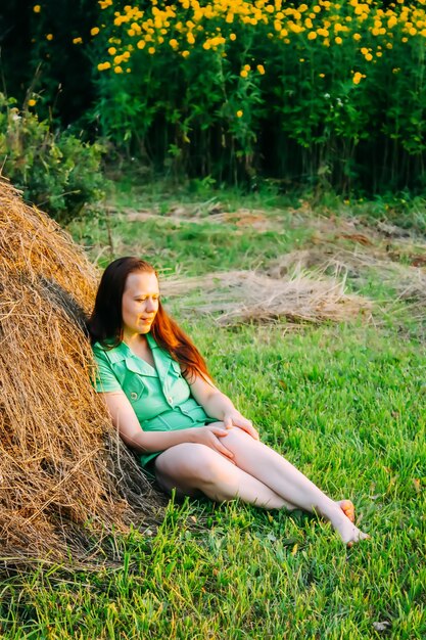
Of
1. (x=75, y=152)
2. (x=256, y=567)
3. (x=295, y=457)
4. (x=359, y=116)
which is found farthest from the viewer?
(x=359, y=116)

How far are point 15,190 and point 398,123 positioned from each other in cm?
601

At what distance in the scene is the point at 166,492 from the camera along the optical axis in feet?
13.2

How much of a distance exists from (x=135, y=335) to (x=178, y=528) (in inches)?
36.6

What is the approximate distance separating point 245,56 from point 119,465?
21.9 feet

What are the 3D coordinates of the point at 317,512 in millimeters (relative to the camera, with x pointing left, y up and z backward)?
(-406, -750, -3801)

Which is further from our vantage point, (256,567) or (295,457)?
(295,457)

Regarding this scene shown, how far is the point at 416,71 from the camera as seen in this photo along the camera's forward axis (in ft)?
29.7

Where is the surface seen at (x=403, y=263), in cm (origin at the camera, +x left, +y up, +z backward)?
(-150, 45, -769)

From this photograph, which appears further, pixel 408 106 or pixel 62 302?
pixel 408 106

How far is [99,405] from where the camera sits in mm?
3994

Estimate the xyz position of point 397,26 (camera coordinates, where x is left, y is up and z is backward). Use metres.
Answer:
(-1.81, 2.87, -9.54)

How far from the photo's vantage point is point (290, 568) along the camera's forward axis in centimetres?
346

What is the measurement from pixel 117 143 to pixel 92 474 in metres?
6.76

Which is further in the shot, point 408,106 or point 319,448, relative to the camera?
point 408,106

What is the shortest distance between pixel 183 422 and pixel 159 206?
5.35 m

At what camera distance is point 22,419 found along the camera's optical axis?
3.54 metres

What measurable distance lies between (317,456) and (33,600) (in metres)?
1.63

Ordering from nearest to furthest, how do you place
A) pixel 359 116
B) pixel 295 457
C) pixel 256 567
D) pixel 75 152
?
1. pixel 256 567
2. pixel 295 457
3. pixel 75 152
4. pixel 359 116

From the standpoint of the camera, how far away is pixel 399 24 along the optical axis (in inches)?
375

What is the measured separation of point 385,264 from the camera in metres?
7.60

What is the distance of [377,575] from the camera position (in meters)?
3.43

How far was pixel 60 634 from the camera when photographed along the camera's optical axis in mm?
3066
